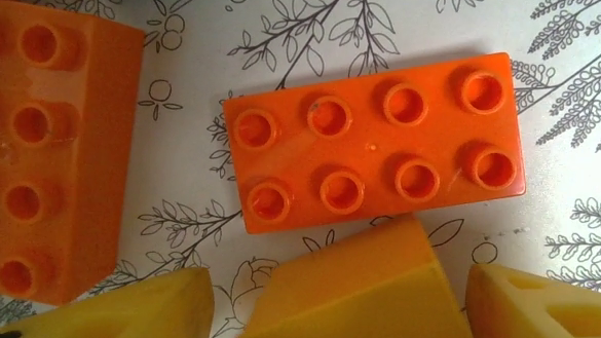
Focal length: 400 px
If the orange lego at x=69, y=65 stays put and the yellow lego at x=362, y=310 is nudged so they separate, which way is the yellow lego at x=362, y=310 nudged, right or left, as the camera sees it?
Right

In which direction, leftward or rightward from the camera, would a sideways sweep of the yellow lego at x=362, y=310 bring it into contact with the orange lego at x=69, y=65?
Leftward

